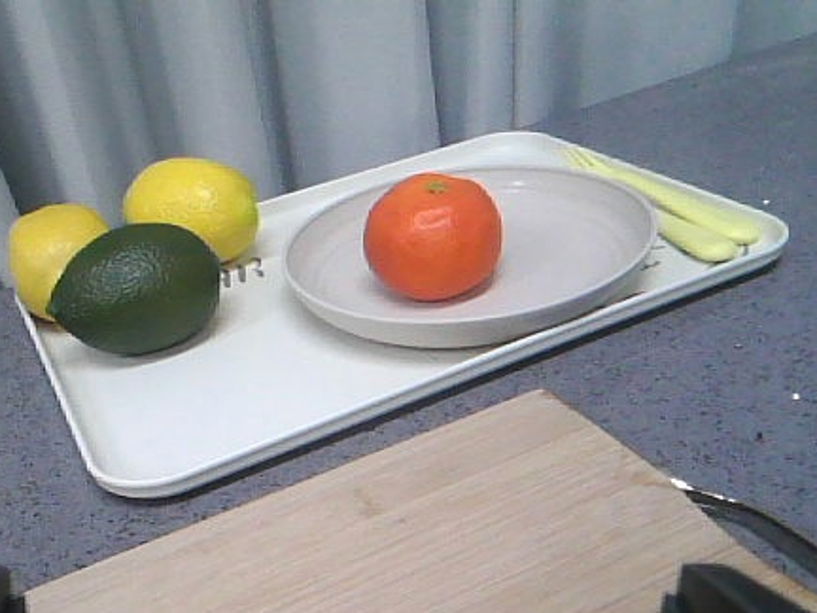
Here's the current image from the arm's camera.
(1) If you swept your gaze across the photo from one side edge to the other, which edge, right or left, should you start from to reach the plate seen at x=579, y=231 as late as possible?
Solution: left
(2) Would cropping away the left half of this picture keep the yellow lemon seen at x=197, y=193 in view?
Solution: no
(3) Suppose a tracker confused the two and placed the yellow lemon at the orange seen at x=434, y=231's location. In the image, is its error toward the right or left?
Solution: right
